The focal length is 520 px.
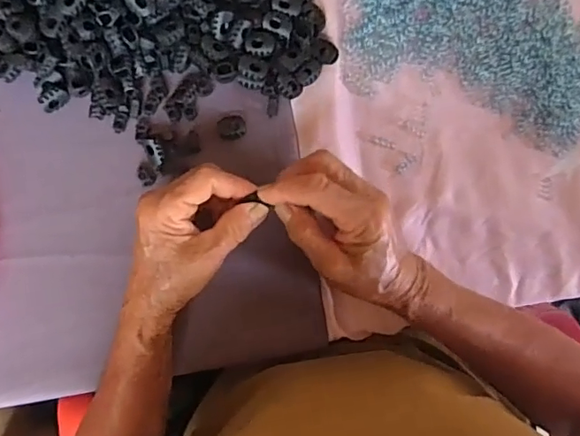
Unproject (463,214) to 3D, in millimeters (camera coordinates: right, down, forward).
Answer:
(139, -3, 413)

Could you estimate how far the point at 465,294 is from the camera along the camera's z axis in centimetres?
38.4

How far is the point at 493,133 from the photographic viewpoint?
16.17 inches

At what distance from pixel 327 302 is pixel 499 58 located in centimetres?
23.0

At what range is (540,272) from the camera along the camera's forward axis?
417mm

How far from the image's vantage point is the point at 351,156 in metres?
0.400

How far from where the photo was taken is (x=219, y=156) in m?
0.396

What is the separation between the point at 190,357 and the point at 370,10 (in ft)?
0.972

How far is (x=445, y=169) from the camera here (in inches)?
16.17

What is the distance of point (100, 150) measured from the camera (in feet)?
1.270

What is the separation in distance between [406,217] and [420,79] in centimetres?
10.8

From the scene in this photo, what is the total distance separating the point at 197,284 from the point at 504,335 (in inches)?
8.64

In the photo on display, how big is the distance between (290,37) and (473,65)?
144 mm

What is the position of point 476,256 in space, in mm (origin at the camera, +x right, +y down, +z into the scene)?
(150, 31, 416)

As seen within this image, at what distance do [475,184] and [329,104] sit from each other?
0.434 feet

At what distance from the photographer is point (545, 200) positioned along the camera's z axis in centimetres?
41.5

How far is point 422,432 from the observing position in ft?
0.959

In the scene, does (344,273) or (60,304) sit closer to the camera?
(344,273)

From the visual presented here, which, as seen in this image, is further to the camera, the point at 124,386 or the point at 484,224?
the point at 484,224

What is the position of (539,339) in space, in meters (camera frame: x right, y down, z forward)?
(0.182, 0.088, 0.376)
